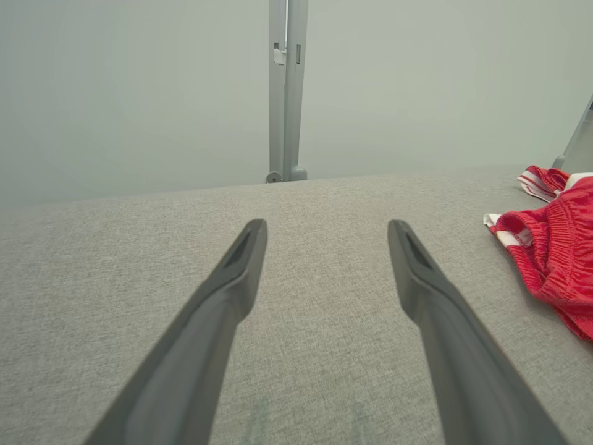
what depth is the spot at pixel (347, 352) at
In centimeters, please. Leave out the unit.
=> 17.2
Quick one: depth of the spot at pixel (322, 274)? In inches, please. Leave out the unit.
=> 8.7
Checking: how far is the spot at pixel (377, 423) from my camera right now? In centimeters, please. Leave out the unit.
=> 14.4
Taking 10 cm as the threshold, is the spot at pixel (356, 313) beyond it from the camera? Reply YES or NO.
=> YES
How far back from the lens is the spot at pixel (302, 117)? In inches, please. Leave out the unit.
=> 24.5
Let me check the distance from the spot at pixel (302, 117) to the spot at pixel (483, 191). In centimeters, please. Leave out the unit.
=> 38.9
